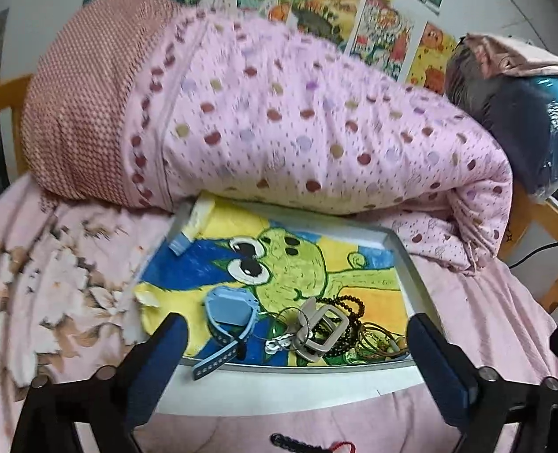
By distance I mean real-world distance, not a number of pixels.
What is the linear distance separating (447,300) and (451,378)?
1.287 feet

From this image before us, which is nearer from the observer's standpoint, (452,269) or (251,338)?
(251,338)

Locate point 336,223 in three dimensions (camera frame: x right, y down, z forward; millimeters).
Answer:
(96, -5, 443)

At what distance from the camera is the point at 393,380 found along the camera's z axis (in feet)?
0.843

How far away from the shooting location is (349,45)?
88.5 centimetres

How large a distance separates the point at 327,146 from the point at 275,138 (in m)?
0.068

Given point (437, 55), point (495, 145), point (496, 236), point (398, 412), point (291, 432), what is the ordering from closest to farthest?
point (291, 432) < point (398, 412) < point (495, 145) < point (496, 236) < point (437, 55)

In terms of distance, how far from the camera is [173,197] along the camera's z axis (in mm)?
362

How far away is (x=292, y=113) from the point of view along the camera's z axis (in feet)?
1.068

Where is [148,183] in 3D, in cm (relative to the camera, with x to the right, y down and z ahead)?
(-17.3, -5.8, 32.7)

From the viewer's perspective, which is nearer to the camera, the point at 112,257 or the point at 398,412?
the point at 398,412

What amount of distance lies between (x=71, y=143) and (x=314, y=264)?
397 millimetres

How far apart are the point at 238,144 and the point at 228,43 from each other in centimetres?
18.7

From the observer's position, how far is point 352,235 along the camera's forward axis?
1.478 ft

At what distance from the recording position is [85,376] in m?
0.180

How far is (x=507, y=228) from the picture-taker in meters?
0.486

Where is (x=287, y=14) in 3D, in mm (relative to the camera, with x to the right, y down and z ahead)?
(18, -788, 779)

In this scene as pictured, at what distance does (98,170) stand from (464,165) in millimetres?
543

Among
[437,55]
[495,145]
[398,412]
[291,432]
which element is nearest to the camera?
[291,432]

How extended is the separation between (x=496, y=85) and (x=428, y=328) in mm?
672

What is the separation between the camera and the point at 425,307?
1.096ft

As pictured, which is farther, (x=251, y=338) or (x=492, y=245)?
(x=492, y=245)

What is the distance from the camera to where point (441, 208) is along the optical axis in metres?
0.468
